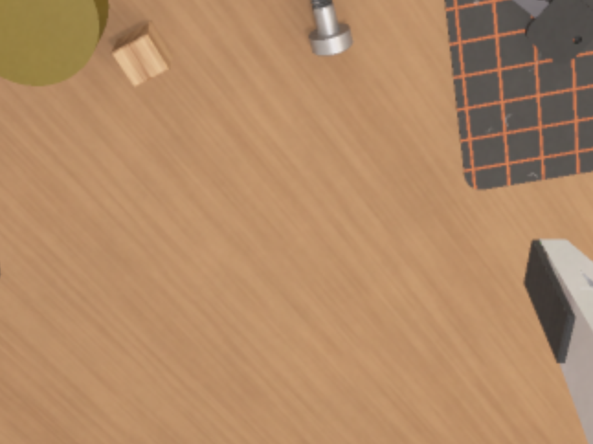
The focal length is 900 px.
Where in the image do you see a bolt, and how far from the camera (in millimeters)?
(325, 15), 387 millimeters

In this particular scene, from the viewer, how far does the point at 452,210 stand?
45.7cm

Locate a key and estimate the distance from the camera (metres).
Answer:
[553,21], 0.401 metres

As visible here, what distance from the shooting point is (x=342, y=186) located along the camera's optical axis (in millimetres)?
448

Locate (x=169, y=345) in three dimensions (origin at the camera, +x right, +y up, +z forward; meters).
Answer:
(-0.070, -0.069, 0.499)

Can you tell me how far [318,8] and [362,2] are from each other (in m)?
0.024

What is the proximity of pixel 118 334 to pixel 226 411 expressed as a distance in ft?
0.265

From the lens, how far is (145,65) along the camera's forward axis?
0.392m

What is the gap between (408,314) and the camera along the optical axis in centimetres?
49.0

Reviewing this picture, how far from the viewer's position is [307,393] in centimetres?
51.8

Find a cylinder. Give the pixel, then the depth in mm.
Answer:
(33,10), 371 mm

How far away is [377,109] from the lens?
42.7 cm

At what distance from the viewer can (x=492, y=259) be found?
47.3cm

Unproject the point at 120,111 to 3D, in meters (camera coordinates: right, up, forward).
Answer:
(-0.084, 0.053, 0.424)

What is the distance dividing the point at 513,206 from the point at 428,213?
0.042m

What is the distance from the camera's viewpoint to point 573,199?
45.5 cm
